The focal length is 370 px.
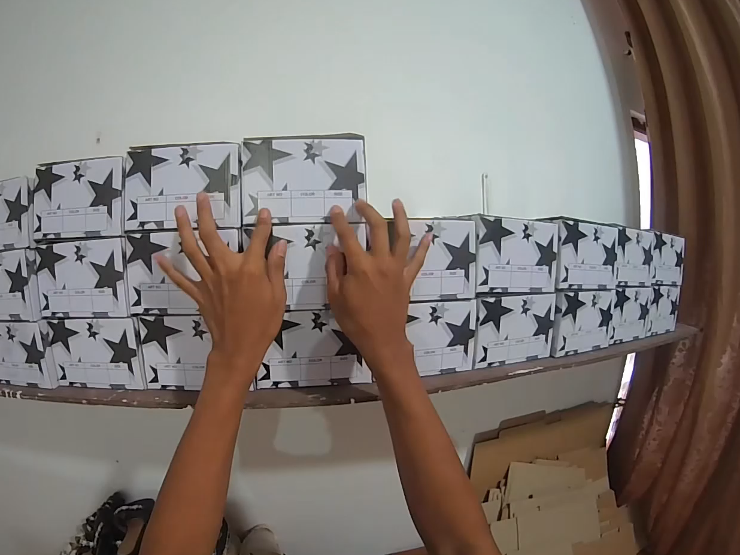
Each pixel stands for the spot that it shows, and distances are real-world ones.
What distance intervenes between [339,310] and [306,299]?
0.223ft

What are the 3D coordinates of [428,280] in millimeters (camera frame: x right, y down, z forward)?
(74, 4, 461)

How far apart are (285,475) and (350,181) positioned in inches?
26.61

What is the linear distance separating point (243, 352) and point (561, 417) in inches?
37.29

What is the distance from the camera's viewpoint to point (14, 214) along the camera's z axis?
311 millimetres

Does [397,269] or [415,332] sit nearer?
[397,269]

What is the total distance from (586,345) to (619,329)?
10.0 cm

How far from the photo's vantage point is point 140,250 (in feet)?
1.235

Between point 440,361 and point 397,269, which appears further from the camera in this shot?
point 440,361

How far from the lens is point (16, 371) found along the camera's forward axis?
1.096 feet

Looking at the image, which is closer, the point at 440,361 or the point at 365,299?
the point at 365,299

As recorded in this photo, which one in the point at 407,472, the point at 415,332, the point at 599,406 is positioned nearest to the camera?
the point at 407,472

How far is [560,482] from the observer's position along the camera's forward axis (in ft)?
2.576

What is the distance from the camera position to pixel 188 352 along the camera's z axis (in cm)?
40.9

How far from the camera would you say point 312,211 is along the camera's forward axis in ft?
1.357

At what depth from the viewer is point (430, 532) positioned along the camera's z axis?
12.63 inches

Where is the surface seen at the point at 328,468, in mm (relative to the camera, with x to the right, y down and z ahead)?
(-78, 445, 780)

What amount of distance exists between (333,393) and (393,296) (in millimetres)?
149

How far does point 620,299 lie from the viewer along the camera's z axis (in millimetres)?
546

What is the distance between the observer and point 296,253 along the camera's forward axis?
1.372 feet

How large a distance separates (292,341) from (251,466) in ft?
1.594

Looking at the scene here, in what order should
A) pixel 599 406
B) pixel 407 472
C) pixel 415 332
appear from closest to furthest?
pixel 407 472 < pixel 415 332 < pixel 599 406

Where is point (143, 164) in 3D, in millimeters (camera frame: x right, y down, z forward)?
(-260, -137, 362)
